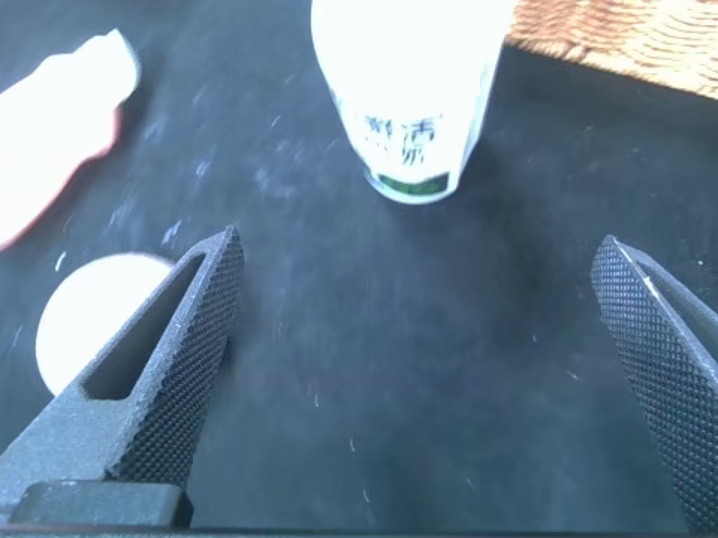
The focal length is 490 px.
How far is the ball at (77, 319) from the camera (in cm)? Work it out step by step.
True size ≈ 6.4 cm
Edges: (38, 363), (138, 253)
Size in pixels = √((138 - 38)² + (363 - 253)²) = 149 px
Distance = focal length · true size / size in pixels = 490 · 6.4 / 149 = 21.0 cm
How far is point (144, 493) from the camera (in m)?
0.066
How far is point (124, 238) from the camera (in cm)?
24.5
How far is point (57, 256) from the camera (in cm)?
24.7
